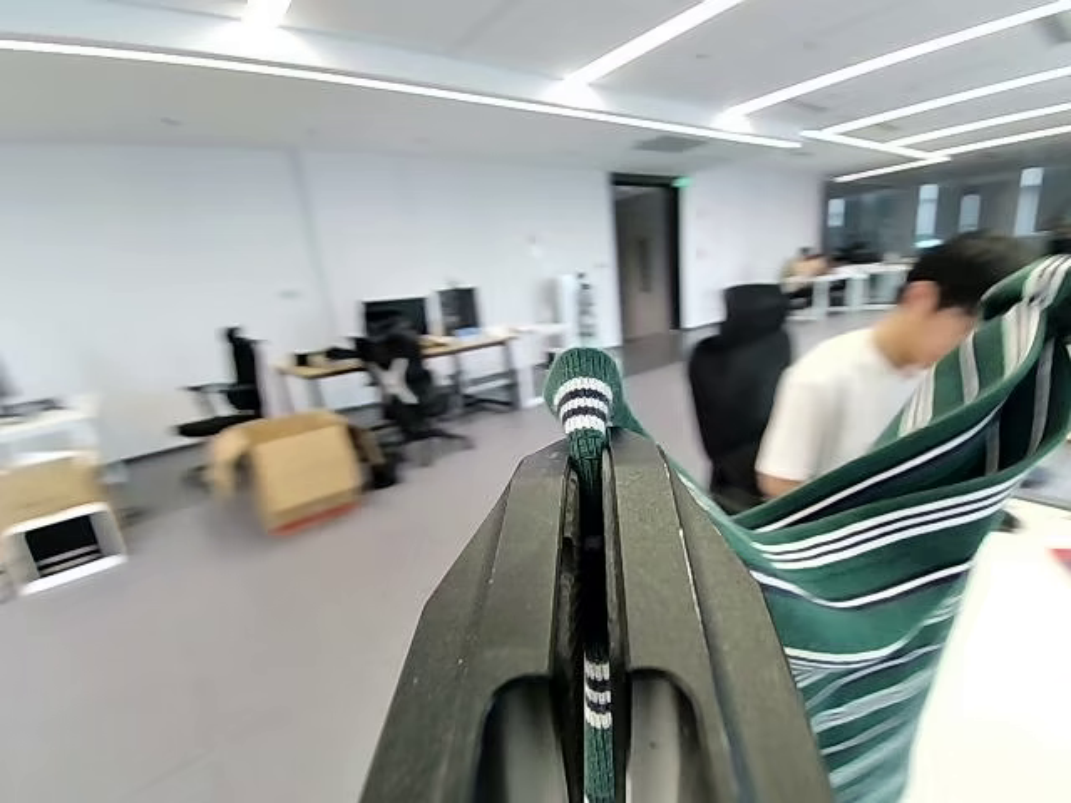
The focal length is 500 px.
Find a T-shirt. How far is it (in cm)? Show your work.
Pixel: (842, 392)
Endpoints: (776, 475), (876, 347)
Span in the image = √((876 - 776)² + (475 - 347)²) = 162 px
True span ≈ 30.9 cm
Distance from the camera = focal length × true span / span in the image = 500 × 30.9 / 162 = 95.4 cm
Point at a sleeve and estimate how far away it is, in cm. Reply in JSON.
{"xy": [790, 452], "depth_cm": 104.0}
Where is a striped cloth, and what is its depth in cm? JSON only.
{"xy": [860, 556], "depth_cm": 12.4}
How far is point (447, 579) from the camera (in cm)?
6.5
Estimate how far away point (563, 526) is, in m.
0.070
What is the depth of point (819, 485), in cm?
13.9
